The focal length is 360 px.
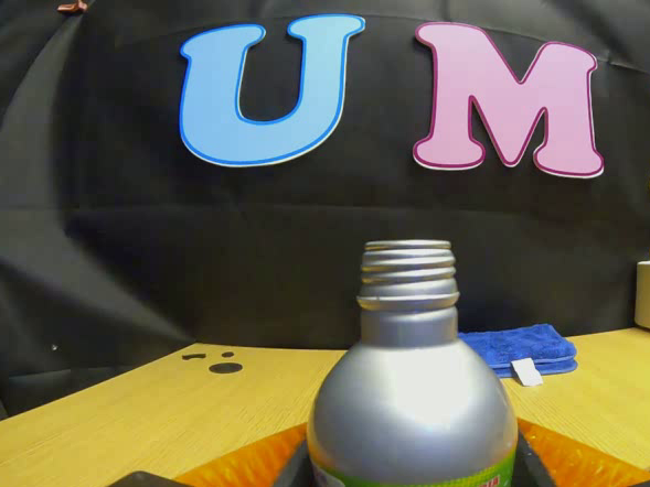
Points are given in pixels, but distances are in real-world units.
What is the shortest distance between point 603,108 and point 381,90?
436mm

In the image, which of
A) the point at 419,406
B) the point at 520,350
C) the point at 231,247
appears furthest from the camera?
the point at 231,247

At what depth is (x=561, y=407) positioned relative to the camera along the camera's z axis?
289mm

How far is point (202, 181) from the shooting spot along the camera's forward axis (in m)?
0.575

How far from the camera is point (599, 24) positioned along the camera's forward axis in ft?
1.452

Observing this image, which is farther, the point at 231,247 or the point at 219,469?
the point at 231,247

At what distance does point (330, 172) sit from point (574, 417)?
50.8cm

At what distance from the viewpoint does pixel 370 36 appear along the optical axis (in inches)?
20.21

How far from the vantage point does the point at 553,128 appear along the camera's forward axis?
0.487m

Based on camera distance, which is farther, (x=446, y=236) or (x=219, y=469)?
(x=446, y=236)

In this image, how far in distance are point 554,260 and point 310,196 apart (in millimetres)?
455

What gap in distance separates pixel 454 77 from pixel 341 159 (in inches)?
9.63

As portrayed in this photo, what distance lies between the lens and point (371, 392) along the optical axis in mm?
84

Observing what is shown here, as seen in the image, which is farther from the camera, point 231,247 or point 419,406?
point 231,247

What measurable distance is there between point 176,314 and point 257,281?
0.632ft

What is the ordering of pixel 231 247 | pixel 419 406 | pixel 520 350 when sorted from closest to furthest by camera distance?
1. pixel 419 406
2. pixel 520 350
3. pixel 231 247

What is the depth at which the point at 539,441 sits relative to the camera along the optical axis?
0.093 metres

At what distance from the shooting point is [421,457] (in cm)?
7.0

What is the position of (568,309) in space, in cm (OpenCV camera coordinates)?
(46.9, 14.5, 55.5)

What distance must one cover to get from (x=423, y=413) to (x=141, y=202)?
64.2 centimetres

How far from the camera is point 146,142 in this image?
0.571 metres

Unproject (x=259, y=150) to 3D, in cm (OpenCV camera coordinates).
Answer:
(-11.0, -16.7, 54.3)

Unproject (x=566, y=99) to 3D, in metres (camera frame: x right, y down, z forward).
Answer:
(0.410, -0.310, 0.475)
